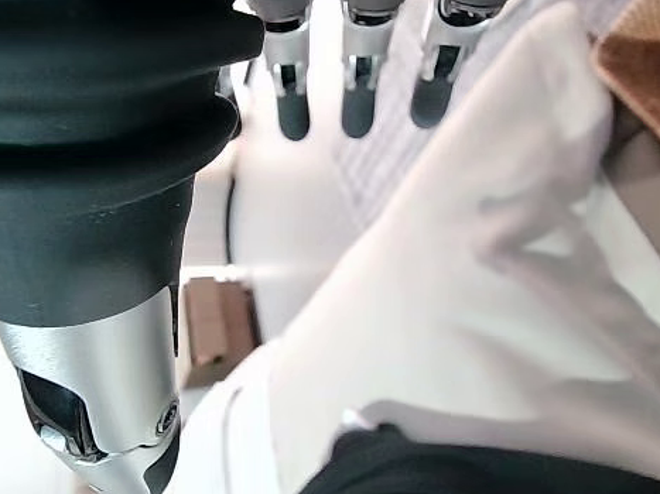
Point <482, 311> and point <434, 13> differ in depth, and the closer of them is point <434, 13>.
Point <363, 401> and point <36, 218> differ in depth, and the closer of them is point <36, 218>.
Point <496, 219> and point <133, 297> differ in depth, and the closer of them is point <133, 297>.
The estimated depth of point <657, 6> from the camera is 0.483 m.
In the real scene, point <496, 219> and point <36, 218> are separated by 0.471 m, point to point.
